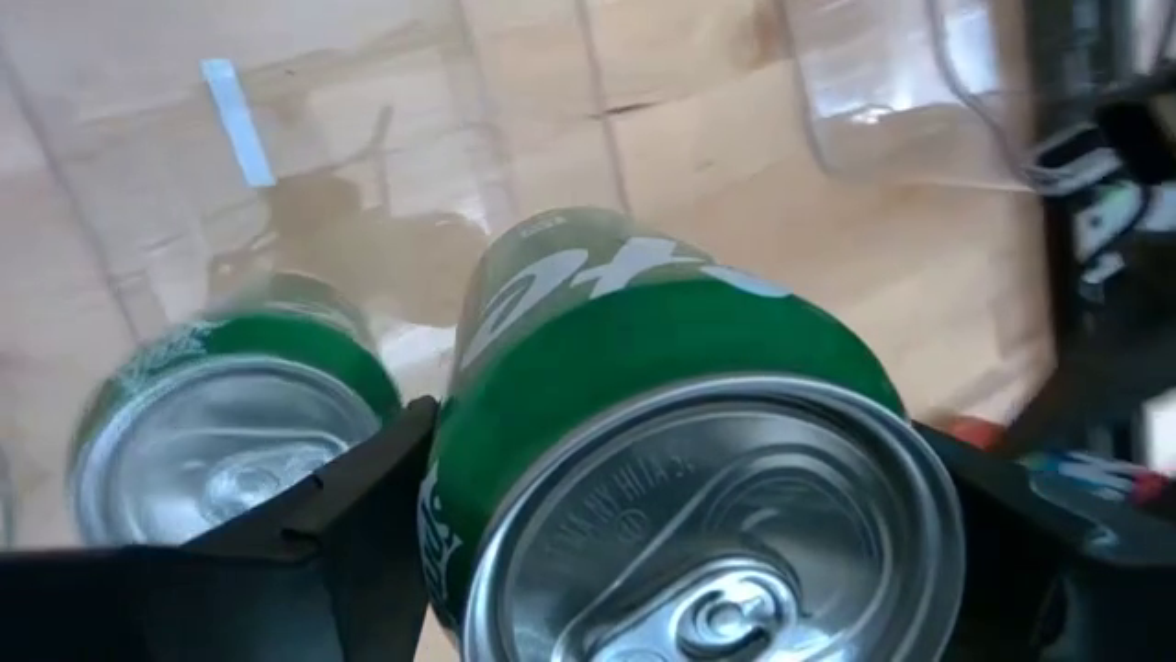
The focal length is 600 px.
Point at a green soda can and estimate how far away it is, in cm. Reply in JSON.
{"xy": [691, 506], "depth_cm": 7.0}
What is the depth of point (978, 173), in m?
0.380
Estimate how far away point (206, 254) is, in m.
0.215
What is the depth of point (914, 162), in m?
0.354
